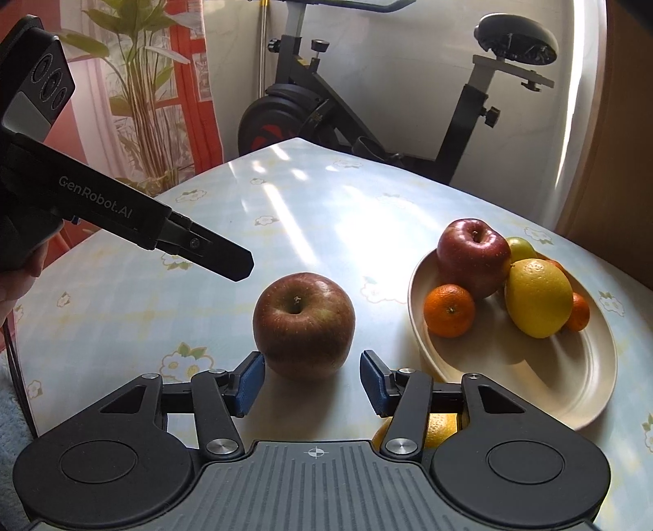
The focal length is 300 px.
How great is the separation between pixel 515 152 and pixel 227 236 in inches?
38.24

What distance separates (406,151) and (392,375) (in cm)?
112.0

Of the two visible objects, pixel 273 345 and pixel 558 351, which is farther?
pixel 558 351

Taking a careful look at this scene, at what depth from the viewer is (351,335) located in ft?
0.574

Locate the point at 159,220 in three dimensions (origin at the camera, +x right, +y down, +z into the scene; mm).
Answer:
(-65, -28, 116)

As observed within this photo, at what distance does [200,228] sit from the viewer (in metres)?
0.144

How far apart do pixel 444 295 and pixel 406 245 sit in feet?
0.379

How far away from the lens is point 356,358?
0.209m

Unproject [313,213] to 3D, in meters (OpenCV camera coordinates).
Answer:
(0.000, -0.086, 0.355)

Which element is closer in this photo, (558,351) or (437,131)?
(558,351)

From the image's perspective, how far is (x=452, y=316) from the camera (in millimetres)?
193

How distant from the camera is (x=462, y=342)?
207mm

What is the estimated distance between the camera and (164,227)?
12.2 cm

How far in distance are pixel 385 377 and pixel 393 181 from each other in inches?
14.98

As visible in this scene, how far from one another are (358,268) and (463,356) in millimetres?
125

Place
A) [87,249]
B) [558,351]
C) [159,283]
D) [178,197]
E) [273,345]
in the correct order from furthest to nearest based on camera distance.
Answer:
1. [178,197]
2. [87,249]
3. [159,283]
4. [558,351]
5. [273,345]

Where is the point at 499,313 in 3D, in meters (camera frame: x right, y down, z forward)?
(0.158, 0.024, 0.224)

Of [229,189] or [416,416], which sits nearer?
[416,416]

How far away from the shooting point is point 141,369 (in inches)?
7.98

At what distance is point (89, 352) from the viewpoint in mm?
211

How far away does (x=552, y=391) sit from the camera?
0.538ft

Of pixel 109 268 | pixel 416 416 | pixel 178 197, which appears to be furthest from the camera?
pixel 178 197

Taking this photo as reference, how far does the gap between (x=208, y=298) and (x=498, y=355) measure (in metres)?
0.242
